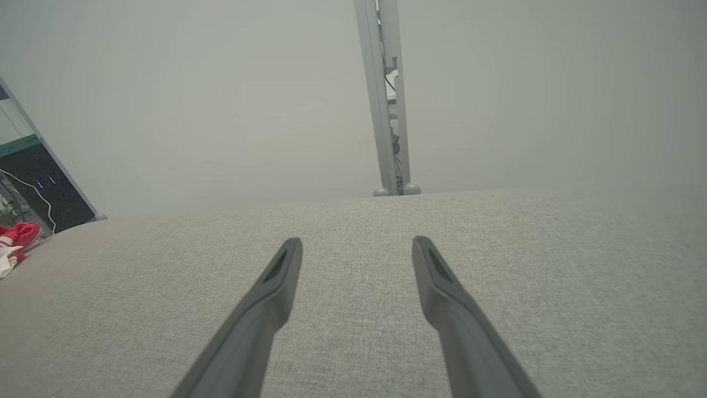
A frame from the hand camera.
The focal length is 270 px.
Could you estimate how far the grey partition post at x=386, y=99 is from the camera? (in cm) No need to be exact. 54 centimeters, roughly.
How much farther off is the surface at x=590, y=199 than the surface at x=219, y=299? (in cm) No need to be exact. I'd say 4 centimeters.
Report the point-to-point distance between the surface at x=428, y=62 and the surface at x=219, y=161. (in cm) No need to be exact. I get 53 centimeters.
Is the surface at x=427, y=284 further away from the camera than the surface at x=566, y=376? no
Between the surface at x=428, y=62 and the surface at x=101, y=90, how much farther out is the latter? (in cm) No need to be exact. About 14 centimeters.
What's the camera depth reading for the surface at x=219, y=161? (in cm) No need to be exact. Estimated at 68 centimeters.
